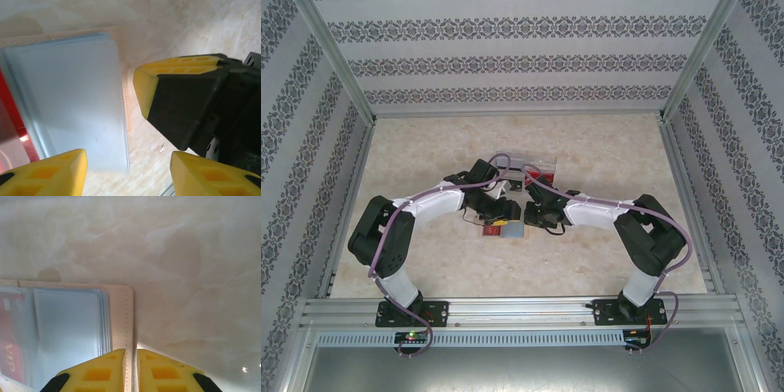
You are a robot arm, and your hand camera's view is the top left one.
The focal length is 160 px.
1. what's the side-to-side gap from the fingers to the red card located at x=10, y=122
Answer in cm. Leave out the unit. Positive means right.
-7.3
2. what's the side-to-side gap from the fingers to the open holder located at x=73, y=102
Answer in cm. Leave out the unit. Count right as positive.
-4.1
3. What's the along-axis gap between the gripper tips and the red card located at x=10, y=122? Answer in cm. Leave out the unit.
1.1
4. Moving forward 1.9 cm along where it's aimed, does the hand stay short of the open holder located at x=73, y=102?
yes
